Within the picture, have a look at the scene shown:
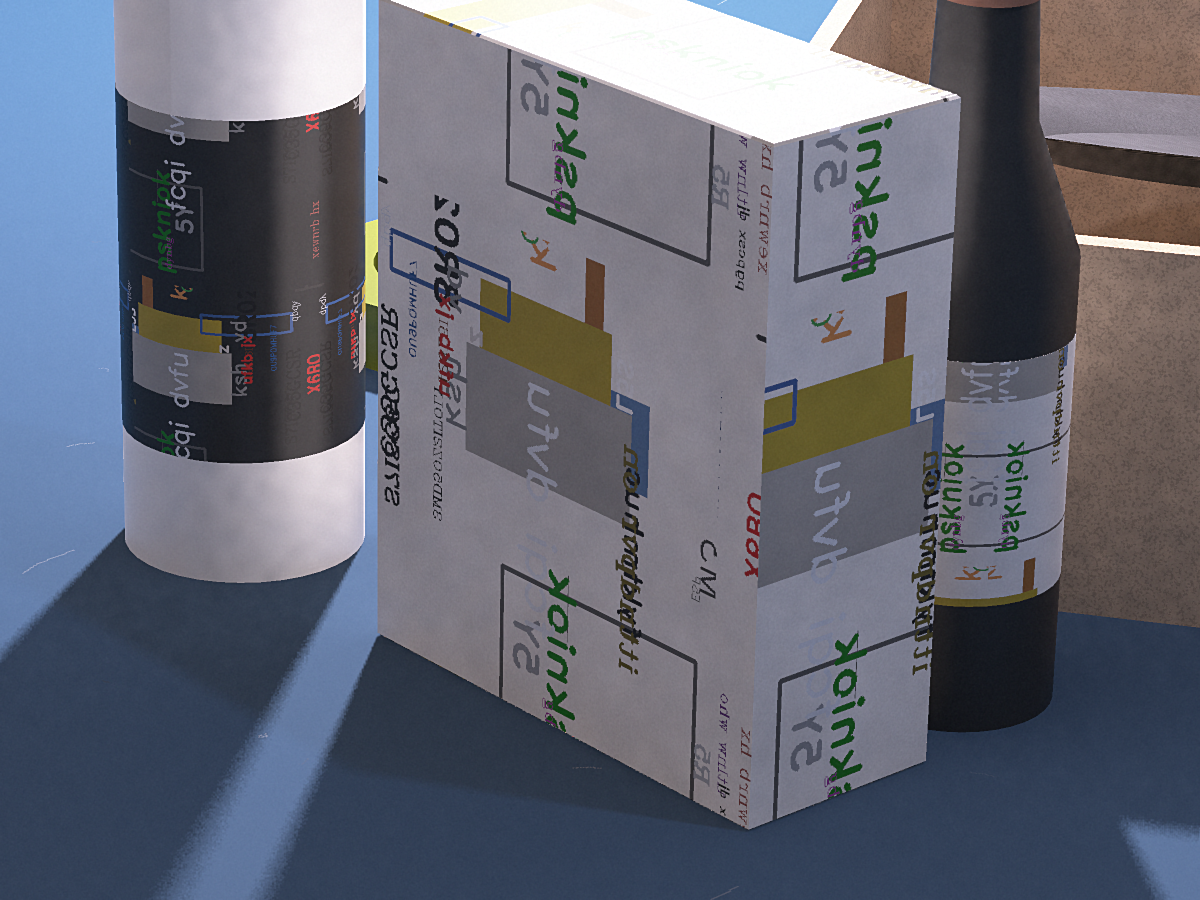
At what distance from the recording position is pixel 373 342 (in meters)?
1.57

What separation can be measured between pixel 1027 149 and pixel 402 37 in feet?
0.59

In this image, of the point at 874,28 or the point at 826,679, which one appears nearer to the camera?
the point at 826,679

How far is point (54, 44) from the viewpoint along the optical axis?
1.91 meters

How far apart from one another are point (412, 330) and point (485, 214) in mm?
55

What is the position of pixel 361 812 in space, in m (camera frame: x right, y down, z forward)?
(-0.066, 0.101, 1.260)

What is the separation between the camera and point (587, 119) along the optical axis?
1233 millimetres

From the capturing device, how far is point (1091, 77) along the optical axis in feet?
5.36

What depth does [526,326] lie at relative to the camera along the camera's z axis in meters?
1.28

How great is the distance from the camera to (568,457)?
4.185 feet

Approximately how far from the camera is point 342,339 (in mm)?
1390

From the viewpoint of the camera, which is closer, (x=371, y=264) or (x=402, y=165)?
(x=402, y=165)

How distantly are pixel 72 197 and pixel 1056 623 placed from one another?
1.785ft

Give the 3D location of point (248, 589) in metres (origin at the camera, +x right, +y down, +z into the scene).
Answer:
(-0.108, 0.043, 1.398)

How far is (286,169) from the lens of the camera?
1.35 m

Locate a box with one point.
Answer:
(665, 385)

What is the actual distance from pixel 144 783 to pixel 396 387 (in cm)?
14.3

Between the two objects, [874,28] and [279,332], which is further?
[874,28]
